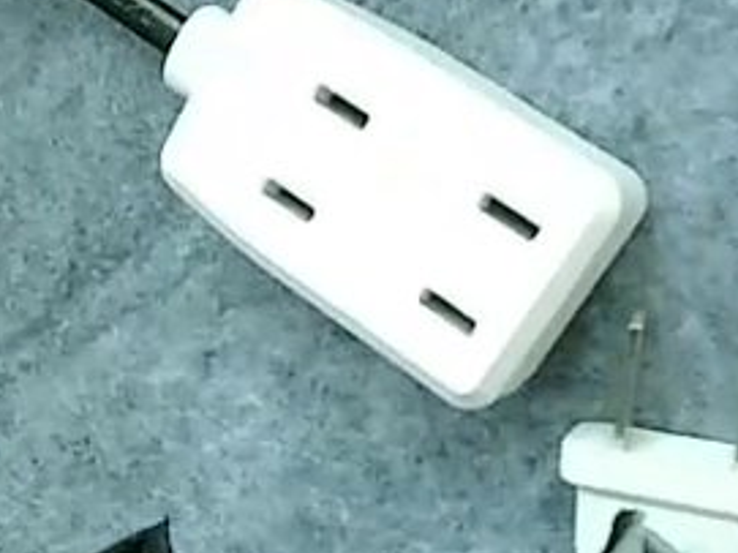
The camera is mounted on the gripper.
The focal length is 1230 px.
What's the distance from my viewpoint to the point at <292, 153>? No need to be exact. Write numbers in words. six inches
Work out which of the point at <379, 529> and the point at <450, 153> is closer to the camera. the point at <450, 153>
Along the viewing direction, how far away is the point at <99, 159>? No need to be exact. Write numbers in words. seven inches
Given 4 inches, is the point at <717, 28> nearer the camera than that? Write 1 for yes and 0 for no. 0
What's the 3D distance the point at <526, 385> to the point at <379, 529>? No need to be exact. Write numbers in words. one inch
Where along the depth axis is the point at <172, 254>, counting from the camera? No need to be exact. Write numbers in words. seven inches
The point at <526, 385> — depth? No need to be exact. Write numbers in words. six inches
